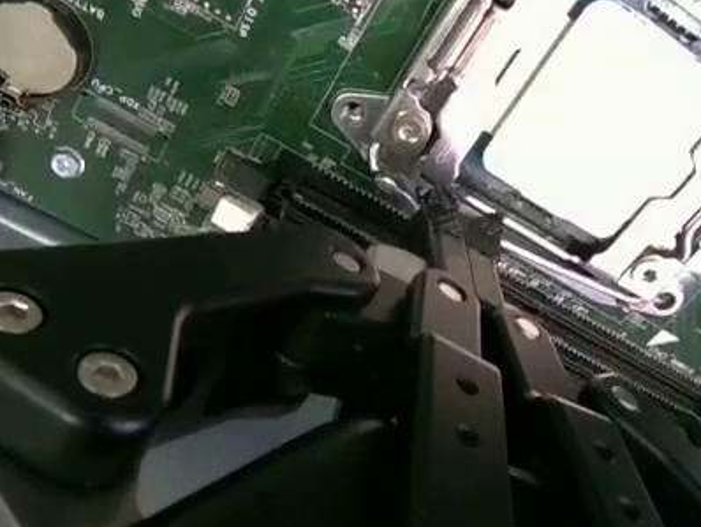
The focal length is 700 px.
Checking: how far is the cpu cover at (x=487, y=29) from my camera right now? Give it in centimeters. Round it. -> about 14 cm
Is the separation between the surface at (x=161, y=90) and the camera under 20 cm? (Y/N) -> Y
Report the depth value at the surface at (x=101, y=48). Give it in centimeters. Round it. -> about 16 cm
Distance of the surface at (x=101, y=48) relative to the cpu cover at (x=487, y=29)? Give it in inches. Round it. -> about 3 in
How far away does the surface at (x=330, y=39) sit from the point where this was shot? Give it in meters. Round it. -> about 0.15 m
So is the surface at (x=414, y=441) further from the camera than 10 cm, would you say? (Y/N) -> N
